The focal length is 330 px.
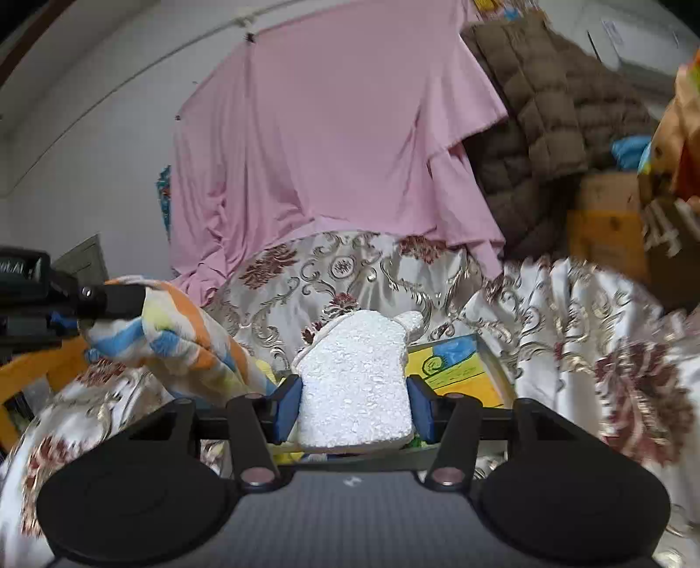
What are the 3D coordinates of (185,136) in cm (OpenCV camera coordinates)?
(-66.8, -66.3, 103.3)

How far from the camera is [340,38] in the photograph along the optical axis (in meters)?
0.901

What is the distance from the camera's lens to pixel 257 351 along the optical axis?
1.921 ft

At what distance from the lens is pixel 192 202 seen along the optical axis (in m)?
1.076

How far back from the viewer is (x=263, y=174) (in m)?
1.046

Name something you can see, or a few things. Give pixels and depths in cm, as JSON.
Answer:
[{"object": "tray", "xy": [455, 372], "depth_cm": 44.8}, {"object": "white nubbly mitt", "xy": [355, 385], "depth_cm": 14.0}]

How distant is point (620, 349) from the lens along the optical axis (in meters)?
0.259

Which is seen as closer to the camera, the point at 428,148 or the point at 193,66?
the point at 428,148

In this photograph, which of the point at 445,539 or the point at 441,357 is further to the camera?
the point at 441,357

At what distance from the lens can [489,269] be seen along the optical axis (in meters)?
0.649

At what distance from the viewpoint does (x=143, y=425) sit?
2.69 inches

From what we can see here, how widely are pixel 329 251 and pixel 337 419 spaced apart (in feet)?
2.065

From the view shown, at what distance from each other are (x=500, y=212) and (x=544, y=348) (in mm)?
412

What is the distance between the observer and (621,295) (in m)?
0.328

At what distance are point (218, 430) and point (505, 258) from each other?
2.377ft

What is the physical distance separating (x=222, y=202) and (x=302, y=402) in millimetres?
1129

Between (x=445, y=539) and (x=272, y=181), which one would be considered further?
(x=272, y=181)

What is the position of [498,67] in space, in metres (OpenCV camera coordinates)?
(0.328, -0.538, 0.538)
